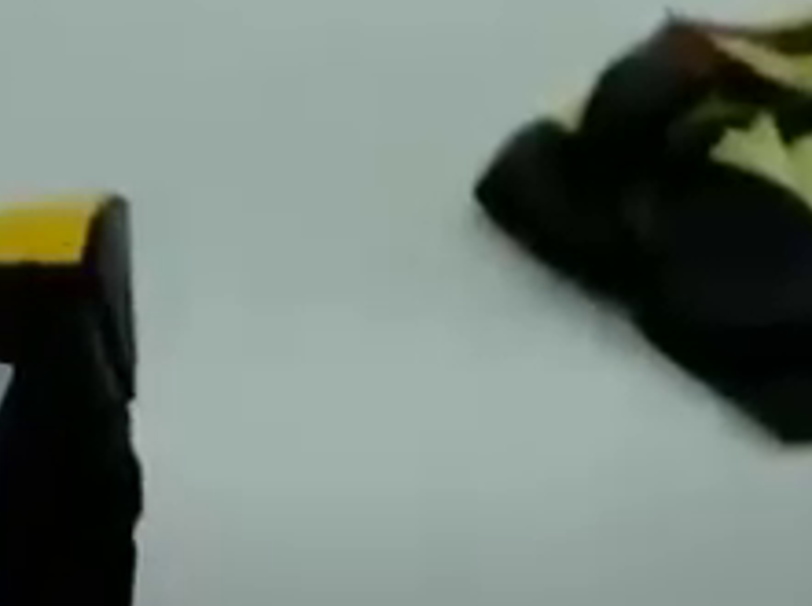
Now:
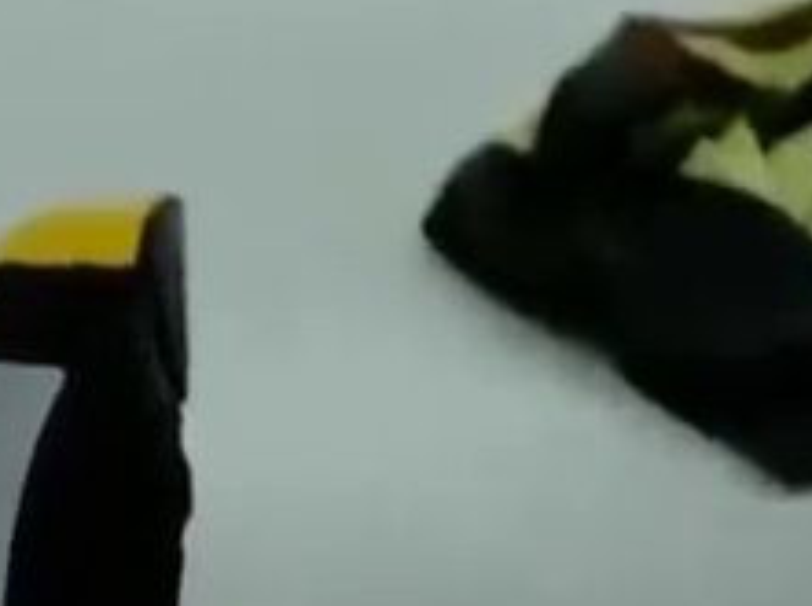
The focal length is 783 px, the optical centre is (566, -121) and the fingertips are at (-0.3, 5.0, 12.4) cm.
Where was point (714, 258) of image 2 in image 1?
[736, 237]
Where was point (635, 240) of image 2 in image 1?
[666, 217]
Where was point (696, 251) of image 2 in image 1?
[720, 229]
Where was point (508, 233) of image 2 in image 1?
[567, 204]
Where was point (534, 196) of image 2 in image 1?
[583, 172]
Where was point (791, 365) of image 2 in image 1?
[786, 335]
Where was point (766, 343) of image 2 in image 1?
[767, 314]
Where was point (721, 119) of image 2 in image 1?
[748, 113]
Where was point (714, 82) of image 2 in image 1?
[745, 80]
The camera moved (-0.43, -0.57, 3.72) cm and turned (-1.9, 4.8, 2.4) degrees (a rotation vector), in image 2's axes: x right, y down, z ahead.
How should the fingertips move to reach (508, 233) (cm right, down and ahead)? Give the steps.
Same point in image 1: (567, 204)
Lens distortion: too large to triangulate
Depth by eye: about 24.2 cm
Right of the camera: about -1.9 cm
Down from the camera: about 11.8 cm
From the fingertips = (right, down, depth) - fingertips = (-1.9, 11.8, 24.2) - (-0.3, 5.0, 12.4) = (-1.6, 6.8, 11.8) cm
Would the fingertips close on that exact spot? no
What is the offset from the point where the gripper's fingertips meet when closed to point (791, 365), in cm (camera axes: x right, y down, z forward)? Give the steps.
Same point in image 1: (786, 335)
Lens distortion: too large to triangulate
Depth by eye: about 20.0 cm
Right of the camera: about 7.0 cm
Down from the camera: about 15.0 cm
From the fingertips = (right, down, depth) - fingertips = (7.0, 15.0, 20.0) - (-0.3, 5.0, 12.4) = (7.3, 10.0, 7.6) cm
Would the fingertips close on that exact spot? no
